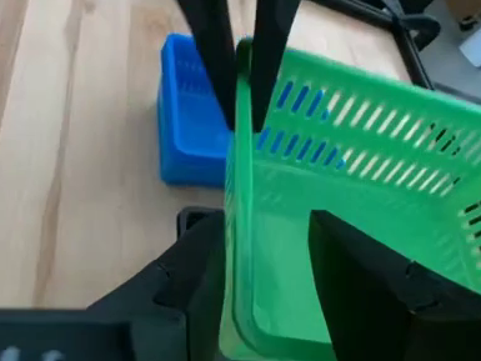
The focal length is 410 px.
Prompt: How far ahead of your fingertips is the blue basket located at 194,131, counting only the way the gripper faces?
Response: 10.0 in

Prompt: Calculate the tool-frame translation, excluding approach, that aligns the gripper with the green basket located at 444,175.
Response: right 4.3 in, down 1.2 in

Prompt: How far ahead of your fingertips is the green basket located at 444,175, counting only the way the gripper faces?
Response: 4.2 in

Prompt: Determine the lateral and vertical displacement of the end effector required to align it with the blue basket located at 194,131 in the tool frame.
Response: left 1.4 in, down 2.0 in

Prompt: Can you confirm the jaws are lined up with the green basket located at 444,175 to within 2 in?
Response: no

